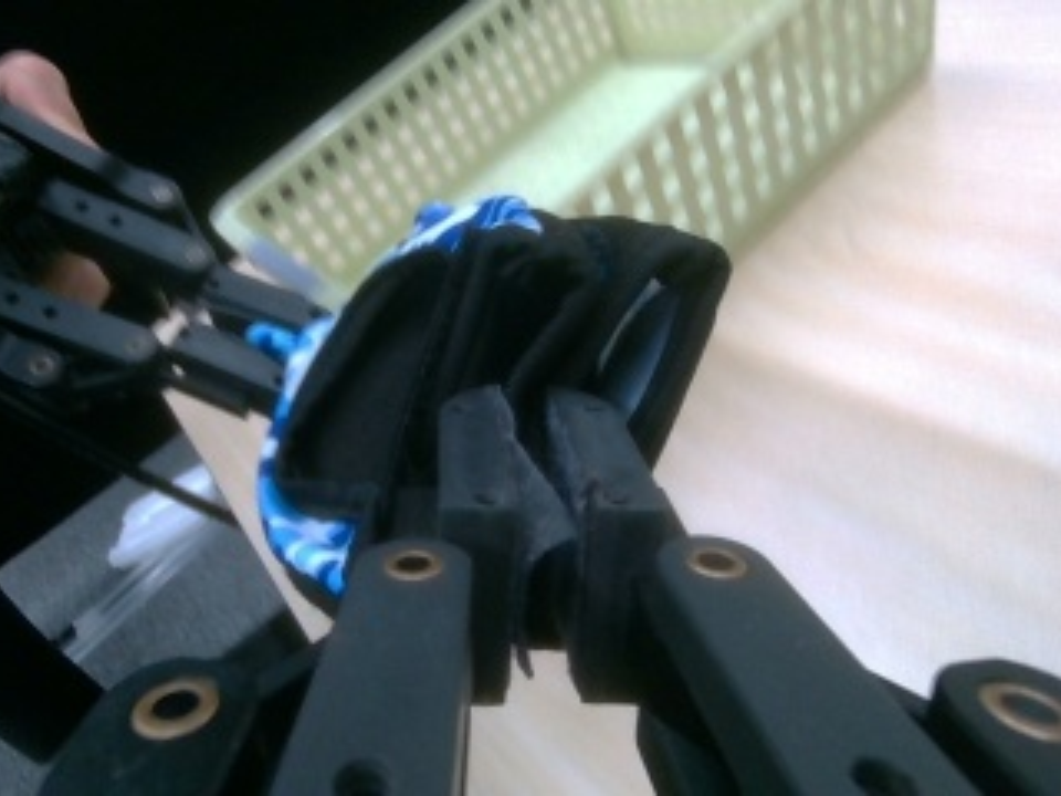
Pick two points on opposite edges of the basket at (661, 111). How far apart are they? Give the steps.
Real span ~ 31.0 cm
Opposite edges: (257, 171), (911, 85)
Apparent span = sqrt((911 - 257)**2 + (171 - 85)**2) = 660 px
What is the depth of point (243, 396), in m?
0.183
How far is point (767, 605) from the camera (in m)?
0.063
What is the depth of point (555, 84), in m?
0.444
